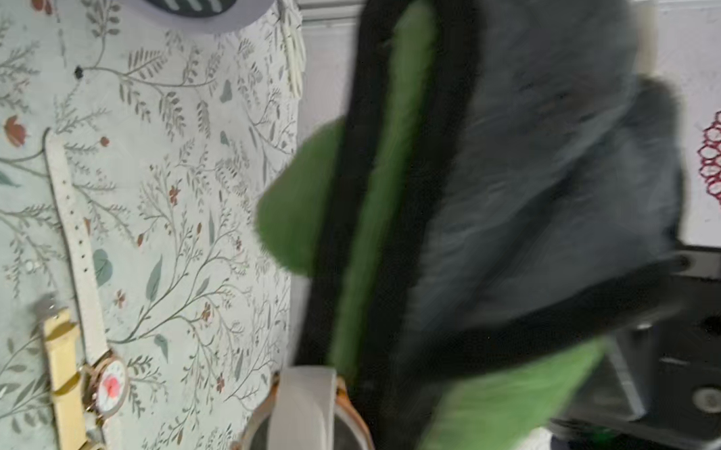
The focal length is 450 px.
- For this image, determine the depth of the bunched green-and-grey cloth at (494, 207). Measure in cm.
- 10.1 centimetres.
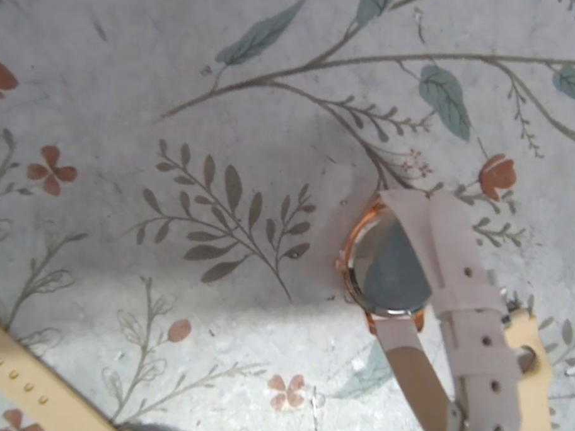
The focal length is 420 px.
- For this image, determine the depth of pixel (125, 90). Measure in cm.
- 11.6 centimetres.
